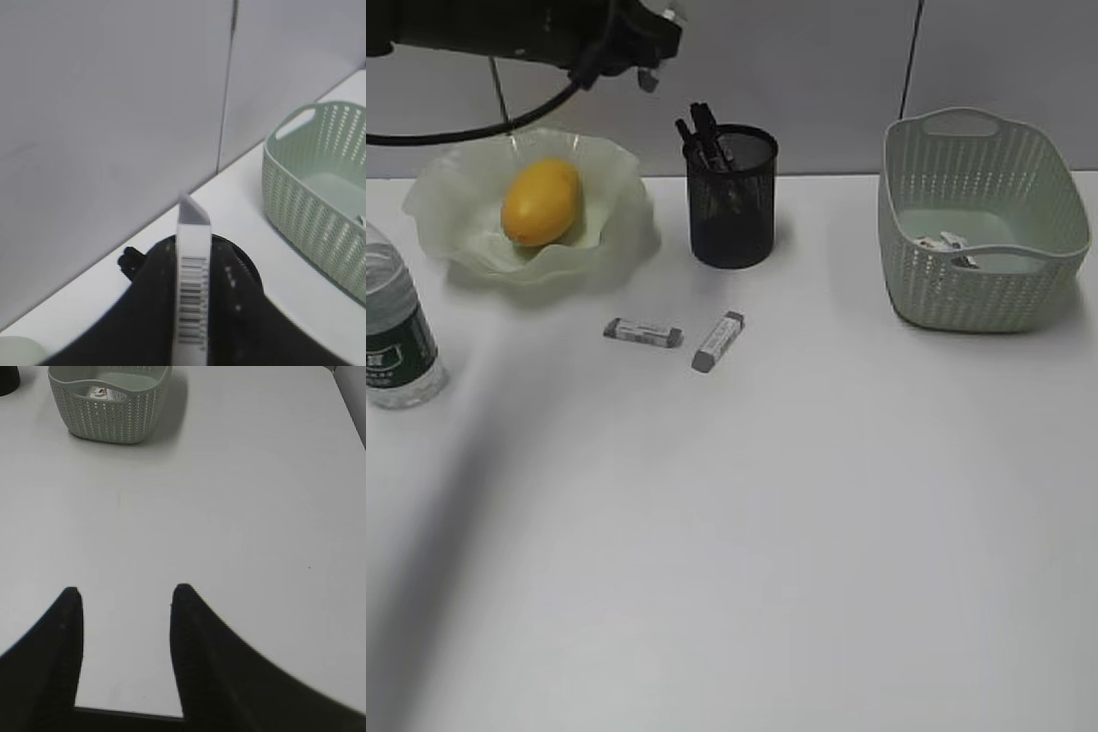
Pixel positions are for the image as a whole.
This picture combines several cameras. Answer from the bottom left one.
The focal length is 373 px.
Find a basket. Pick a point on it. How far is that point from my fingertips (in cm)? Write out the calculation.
Where the fingertips would meet: at (129, 613), depth ≈ 12.1 cm
Basket: at (109, 412), depth ≈ 46.2 cm
Forward = object depth - fingertip depth = 46.2 - 12.1 = 34.1 cm
Right of the fingertips ≈ -2.8 cm
Down from the fingertips ≈ -17.7 cm
Total distance = sqrt(forward^2 + right^2 + down^2) = sqrt(34.1^2 + (-2.8)^2 + (-17.7)^2) = 38.5 cm
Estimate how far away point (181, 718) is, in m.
0.307
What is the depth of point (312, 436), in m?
0.520
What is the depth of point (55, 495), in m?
0.455
